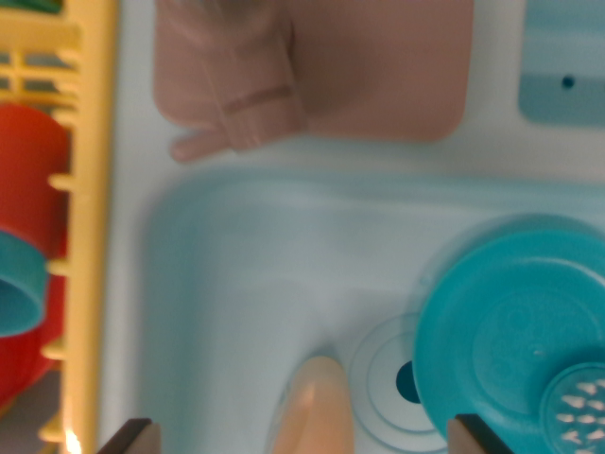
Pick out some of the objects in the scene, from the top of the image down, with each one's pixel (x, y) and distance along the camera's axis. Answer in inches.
1. yellow dish rack: [62, 64]; 8.2 in
2. brown toy faucet: [224, 67]; 4.6 in
3. red cup: [33, 147]; 7.4 in
4. teal plastic plate: [522, 308]; 9.0 in
5. red cup: [22, 362]; 8.3 in
6. orange plastic bottle: [317, 417]; 7.5 in

